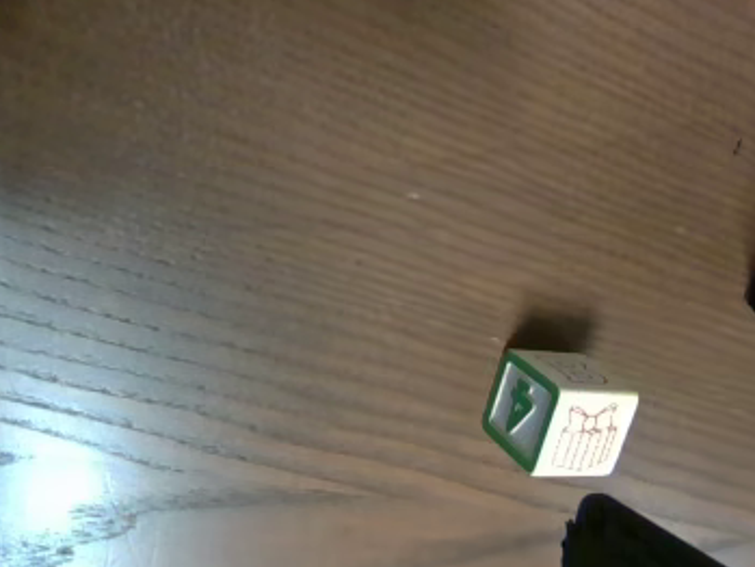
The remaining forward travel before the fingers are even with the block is 9.5 cm.
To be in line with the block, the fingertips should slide 8.2 cm to the right.
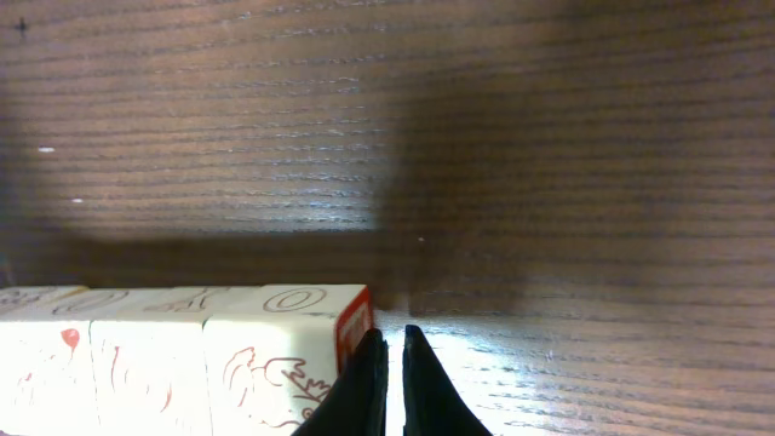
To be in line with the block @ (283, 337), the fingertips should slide 2.0 cm to the left.
